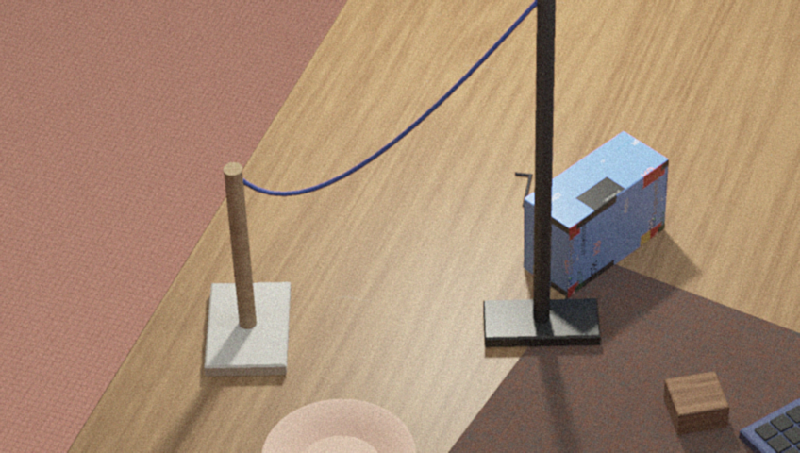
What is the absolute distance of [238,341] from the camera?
2.433m

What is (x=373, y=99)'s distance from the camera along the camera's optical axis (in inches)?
107.14

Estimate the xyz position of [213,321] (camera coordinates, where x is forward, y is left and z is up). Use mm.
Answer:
(2454, 184, -93)

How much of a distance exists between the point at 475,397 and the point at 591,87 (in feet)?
1.580

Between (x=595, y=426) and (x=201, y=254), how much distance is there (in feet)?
1.514

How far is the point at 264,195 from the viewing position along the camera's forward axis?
102.80 inches

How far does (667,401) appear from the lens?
2.365 metres

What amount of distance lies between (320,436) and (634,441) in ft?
0.971

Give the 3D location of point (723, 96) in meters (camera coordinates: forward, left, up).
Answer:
(2.709, -0.351, 0.141)

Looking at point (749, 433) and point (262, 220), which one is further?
point (262, 220)

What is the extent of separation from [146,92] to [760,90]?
1.588 metres

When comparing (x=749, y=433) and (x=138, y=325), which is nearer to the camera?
(x=749, y=433)

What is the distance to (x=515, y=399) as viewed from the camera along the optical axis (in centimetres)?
238.6

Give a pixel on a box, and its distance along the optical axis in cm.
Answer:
(601, 211), 244.7 cm

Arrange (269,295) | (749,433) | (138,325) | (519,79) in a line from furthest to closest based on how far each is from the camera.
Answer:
(138,325) > (519,79) > (269,295) > (749,433)

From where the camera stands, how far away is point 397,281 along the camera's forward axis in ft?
8.237

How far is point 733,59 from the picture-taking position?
2.754 m

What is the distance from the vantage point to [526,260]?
250.7 centimetres
